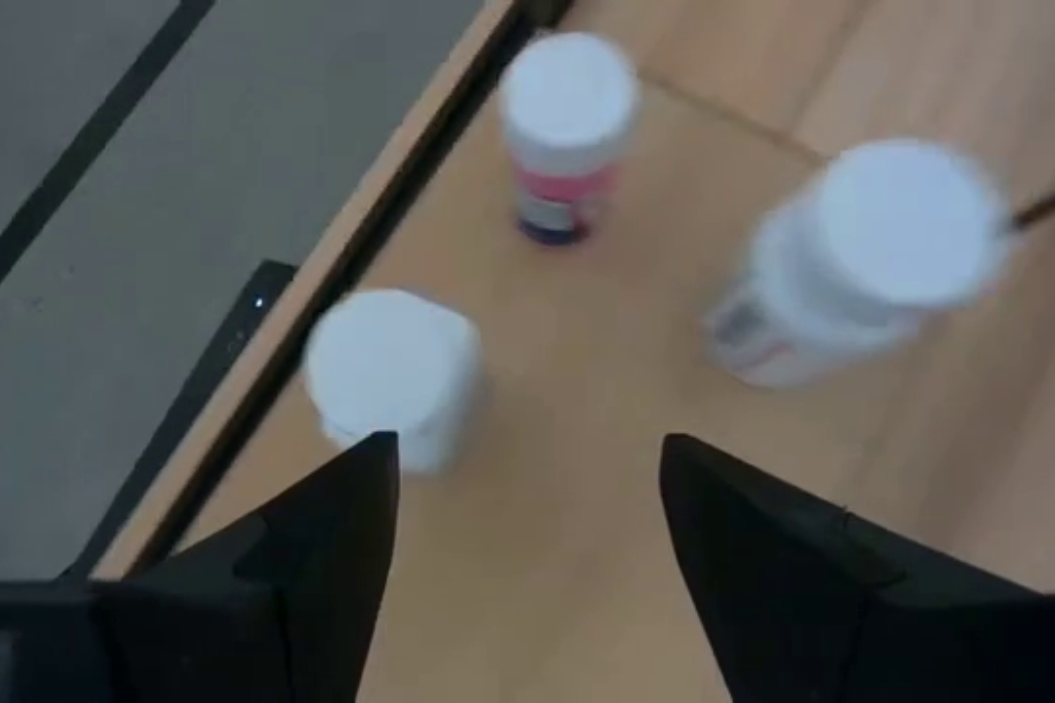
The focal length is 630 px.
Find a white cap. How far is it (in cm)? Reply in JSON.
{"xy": [569, 79], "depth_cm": 17.9}
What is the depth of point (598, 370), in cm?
23.9
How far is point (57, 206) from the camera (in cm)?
130.2
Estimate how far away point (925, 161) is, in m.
0.150
